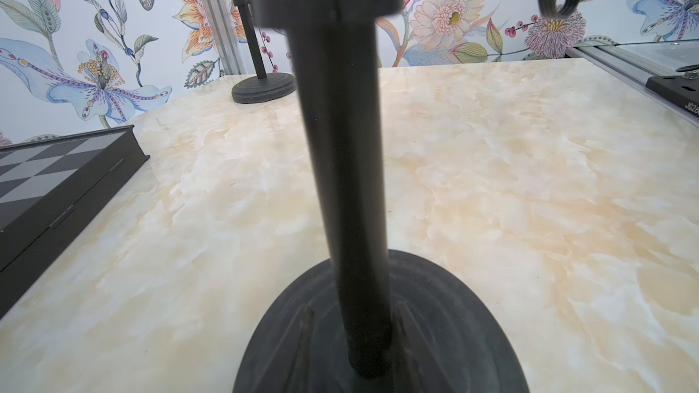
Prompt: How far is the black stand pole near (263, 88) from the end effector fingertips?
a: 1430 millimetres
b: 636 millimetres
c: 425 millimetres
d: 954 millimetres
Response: c

